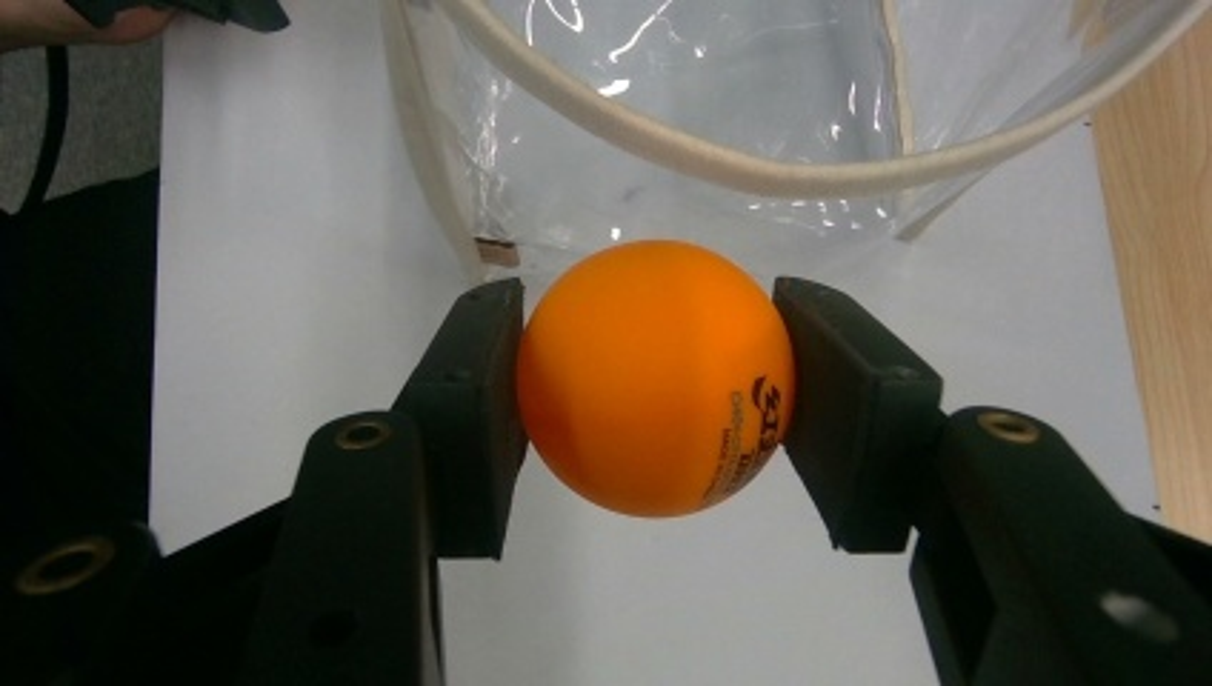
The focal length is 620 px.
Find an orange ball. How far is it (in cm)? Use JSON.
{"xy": [653, 355], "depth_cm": 8.5}
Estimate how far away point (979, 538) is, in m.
0.062
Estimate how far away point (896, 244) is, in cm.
32.0
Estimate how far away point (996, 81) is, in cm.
33.0
